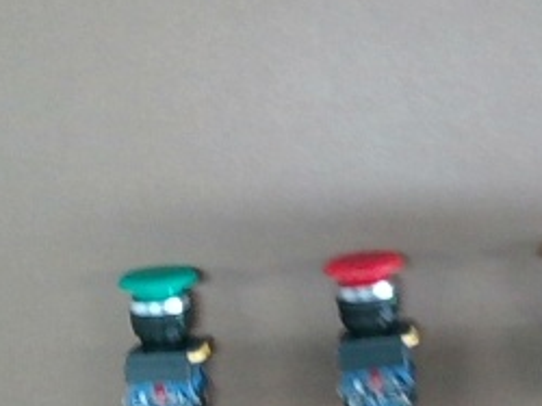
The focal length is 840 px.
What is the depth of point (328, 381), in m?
0.43
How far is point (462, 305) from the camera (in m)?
0.43
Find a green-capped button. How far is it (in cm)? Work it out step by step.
Location: (148, 283)
Endpoints: (120, 283), (194, 283)
Size in pixels = 194 - 120 = 74 px
Actual size ≈ 3.5 cm
Depth = focal length × actual size / size in pixels = 840 × 3.5 / 74 = 39.7 cm
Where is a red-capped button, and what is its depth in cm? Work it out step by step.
Location: (356, 268)
Endpoints: (329, 273), (404, 263)
Size in pixels = √((404 - 329)² + (273 - 263)²) = 76 px
Actual size ≈ 3.6 cm
Depth = focal length × actual size / size in pixels = 840 × 3.6 / 76 = 39.8 cm
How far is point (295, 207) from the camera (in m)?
0.43
